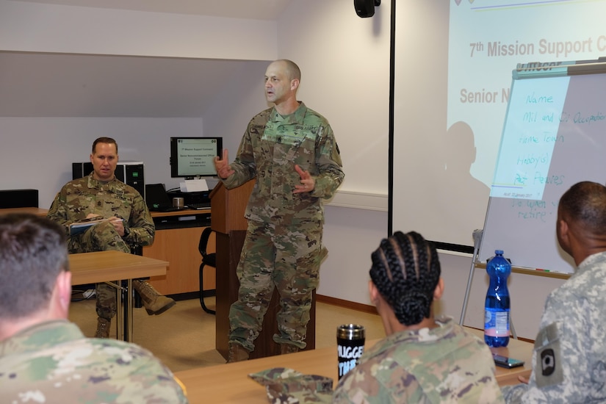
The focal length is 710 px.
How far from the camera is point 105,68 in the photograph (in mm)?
6281

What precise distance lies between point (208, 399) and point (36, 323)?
0.78 m

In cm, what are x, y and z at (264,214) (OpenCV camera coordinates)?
(-21, 7, 395)

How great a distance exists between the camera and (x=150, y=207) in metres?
6.47

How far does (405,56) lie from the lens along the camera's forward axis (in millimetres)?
4980

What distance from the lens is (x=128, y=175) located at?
20.7 ft

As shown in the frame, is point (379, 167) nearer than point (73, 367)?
No

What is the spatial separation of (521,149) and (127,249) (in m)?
2.59

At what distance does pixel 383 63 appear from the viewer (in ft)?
18.3

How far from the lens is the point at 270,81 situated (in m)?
3.96

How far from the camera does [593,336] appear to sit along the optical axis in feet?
6.10

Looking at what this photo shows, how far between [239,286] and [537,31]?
2.33m

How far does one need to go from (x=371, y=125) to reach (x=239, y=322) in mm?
2354

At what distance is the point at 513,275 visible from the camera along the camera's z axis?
15.5 feet

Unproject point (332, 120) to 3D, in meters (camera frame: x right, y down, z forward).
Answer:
(0.25, -0.70, 6.09)

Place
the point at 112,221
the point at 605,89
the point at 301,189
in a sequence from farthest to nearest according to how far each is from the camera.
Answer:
1. the point at 112,221
2. the point at 301,189
3. the point at 605,89

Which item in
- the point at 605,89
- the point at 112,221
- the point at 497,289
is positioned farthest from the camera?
the point at 112,221

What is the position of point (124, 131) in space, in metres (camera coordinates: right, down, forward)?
(-1.75, -0.69, 7.02)

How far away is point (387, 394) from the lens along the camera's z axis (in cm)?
132

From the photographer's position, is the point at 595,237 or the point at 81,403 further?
the point at 595,237

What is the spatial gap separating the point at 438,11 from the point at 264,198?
6.09 ft

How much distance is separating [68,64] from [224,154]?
2.83 metres

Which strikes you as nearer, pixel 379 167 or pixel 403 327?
pixel 403 327
